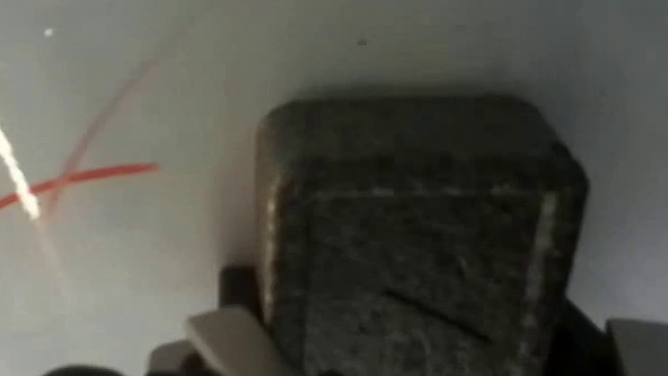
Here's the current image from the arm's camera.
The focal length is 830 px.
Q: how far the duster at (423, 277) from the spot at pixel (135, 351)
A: around 0.072 m
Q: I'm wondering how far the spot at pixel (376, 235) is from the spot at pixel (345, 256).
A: around 0.006 m
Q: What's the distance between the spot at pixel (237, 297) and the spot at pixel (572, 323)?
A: around 0.059 m
